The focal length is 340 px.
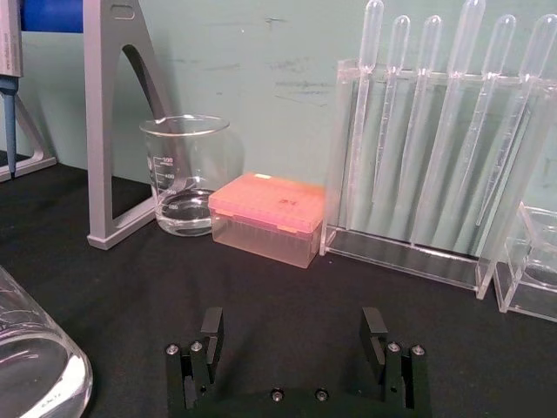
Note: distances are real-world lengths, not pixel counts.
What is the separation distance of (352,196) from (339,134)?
7.3 centimetres

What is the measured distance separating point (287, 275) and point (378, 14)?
239 mm

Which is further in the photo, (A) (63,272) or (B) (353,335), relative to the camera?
(A) (63,272)

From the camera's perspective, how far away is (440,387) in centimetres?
22.3

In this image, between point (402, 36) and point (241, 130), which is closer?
point (402, 36)

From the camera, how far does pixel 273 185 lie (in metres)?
0.384

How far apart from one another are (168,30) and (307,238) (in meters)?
0.295

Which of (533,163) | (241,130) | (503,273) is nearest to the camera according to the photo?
(533,163)

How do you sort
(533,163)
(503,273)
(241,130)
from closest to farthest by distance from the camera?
1. (533,163)
2. (503,273)
3. (241,130)

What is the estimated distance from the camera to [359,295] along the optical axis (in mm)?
302

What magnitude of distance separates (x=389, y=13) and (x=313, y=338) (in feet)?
0.939

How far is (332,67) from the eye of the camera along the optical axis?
344 mm

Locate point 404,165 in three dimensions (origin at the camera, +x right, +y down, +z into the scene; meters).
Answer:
(0.131, -0.045, 0.351)

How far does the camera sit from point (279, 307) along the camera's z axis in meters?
0.287

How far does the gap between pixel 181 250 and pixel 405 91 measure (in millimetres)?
272

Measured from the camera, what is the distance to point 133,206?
449 mm

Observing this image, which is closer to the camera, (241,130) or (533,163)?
(533,163)

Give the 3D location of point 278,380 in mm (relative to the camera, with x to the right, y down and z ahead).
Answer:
(2, 113, 226)

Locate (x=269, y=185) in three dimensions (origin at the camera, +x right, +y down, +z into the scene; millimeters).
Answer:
(-8, -26, 384)

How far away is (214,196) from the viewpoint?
357 millimetres

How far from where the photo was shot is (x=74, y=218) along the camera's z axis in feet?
1.357

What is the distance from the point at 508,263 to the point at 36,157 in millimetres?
668

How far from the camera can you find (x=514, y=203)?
0.899 ft
